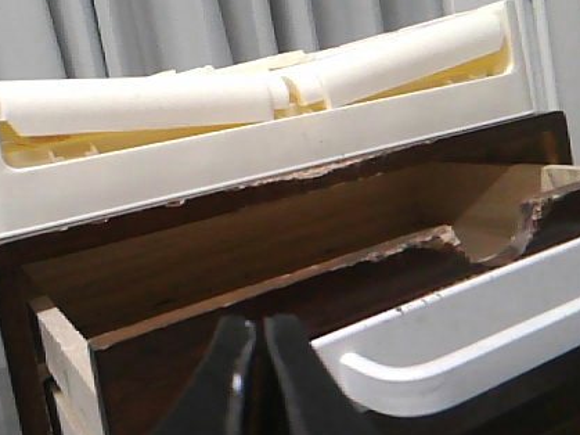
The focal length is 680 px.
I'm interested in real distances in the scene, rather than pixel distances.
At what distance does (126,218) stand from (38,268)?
0.04 metres

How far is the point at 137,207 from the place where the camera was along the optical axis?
314mm

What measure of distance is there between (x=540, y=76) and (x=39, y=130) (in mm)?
1125

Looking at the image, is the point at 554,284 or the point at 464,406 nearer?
the point at 464,406

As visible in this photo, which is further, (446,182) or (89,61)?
(89,61)

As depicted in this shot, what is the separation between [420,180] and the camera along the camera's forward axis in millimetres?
461

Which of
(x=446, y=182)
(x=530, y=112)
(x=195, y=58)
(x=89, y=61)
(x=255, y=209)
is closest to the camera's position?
(x=255, y=209)

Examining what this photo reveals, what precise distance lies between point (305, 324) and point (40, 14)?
68.7 centimetres

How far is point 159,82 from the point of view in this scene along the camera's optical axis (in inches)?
12.72

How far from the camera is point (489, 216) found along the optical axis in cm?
46.5

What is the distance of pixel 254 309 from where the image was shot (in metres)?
0.22

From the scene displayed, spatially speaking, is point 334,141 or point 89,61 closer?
point 334,141

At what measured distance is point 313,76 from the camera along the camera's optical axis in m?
0.36

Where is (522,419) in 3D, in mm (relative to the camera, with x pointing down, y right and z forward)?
(118, 137, 423)

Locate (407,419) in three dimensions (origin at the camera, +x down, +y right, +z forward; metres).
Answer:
(0.064, 0.037, 0.225)

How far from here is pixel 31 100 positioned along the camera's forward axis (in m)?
0.29

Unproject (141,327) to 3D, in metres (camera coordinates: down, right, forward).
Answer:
(0.033, -0.045, 0.207)

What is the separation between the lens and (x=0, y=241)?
0.933ft

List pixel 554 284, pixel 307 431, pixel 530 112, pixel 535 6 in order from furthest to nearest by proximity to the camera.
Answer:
1. pixel 535 6
2. pixel 530 112
3. pixel 554 284
4. pixel 307 431

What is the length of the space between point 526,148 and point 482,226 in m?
0.06

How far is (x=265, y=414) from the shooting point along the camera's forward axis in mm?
99

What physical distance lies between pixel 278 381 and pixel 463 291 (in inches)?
6.81

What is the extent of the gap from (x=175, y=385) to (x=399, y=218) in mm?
263
